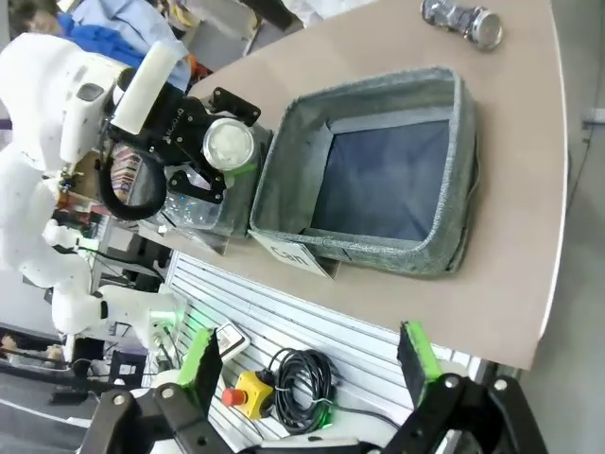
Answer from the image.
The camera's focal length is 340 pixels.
The spot at pixel x=299, y=216 is how far from the camera? Answer: 52.8 centimeters
Let me know how far beyond the black-and-silver can near x=460, y=18 the basket near x=283, y=180 sits along the viewing direction. Answer: 15.5 centimeters
i need the depth for the spot at pixel x=410, y=318 Answer: 36.4 centimeters
Length of the straight line joining the black-and-silver can near x=460, y=18 and the basket near x=283, y=180? Answer: 36.2 centimeters
Calculate the distance from the spot at pixel x=144, y=140 to the spot at pixel x=299, y=216. Answer: 27.7 centimeters
What's the front-to-back distance from the spot at pixel x=144, y=140 to the spot at pixel x=557, y=404, relative to the camera? Answer: 39.7 centimeters
